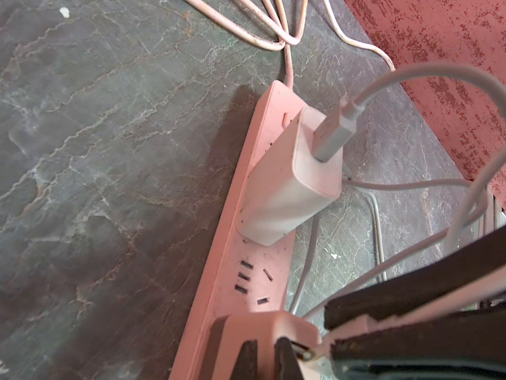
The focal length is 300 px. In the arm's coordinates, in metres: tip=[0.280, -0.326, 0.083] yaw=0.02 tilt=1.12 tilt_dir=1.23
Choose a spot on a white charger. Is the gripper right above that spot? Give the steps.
White charger: at (292, 186)
Going straight down, the gripper lands at: (222, 358)
Offset right in the picture ~ 0.008 m
Offset up in the picture ~ 0.059 m
Picture right, in the arm's axes = (cos(yaw), sin(yaw)) = (cos(0.02), sin(0.02)) = (1.000, 0.020)
Picture up, in the arm's axes = (-sin(yaw), cos(yaw)) = (-0.020, 1.000)
Move = offset right * picture right + offset up * picture up = 0.008 * (1.000, 0.020) + 0.059 * (-0.020, 1.000) = (0.007, 0.059) m
New position = tip + move = (0.280, -0.326) + (0.007, 0.059) = (0.287, -0.267) m
Distance to move = sqrt(0.007**2 + 0.059**2) = 0.059 m
Lined up (within 0.02 m)? 0.059 >= 0.02, so no
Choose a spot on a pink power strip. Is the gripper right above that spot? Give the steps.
Pink power strip: at (249, 254)
Going straight down, the gripper lands at: (222, 358)
Offset right in the picture ~ 0.021 m
Offset up in the picture ~ 0.049 m
Picture right, in the arm's axes = (cos(yaw), sin(yaw)) = (cos(0.02), sin(0.02)) = (1.000, 0.020)
Picture up, in the arm's axes = (-sin(yaw), cos(yaw)) = (-0.020, 1.000)
Move = offset right * picture right + offset up * picture up = 0.021 * (1.000, 0.020) + 0.049 * (-0.020, 1.000) = (0.020, 0.049) m
New position = tip + move = (0.280, -0.326) + (0.020, 0.049) = (0.300, -0.277) m
Distance to move = sqrt(0.020**2 + 0.049**2) = 0.053 m
Lined up (within 0.02 m)? 0.053 >= 0.02, so no
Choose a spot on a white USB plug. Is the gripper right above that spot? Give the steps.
White USB plug: at (352, 330)
Going straight down, the gripper lands at: (222, 358)
Offset right in the picture ~ 0.015 m
Offset up in the picture ~ 0.006 m
Picture right, in the arm's axes = (cos(yaw), sin(yaw)) = (cos(0.02), sin(0.02)) = (1.000, 0.020)
Picture up, in the arm's axes = (-sin(yaw), cos(yaw)) = (-0.020, 1.000)
Move = offset right * picture right + offset up * picture up = 0.015 * (1.000, 0.020) + 0.006 * (-0.020, 1.000) = (0.015, 0.006) m
New position = tip + move = (0.280, -0.326) + (0.015, 0.006) = (0.295, -0.320) m
Distance to move = sqrt(0.015**2 + 0.006**2) = 0.016 m
Lined up (within 0.02 m)? 0.016 < 0.02, so yes
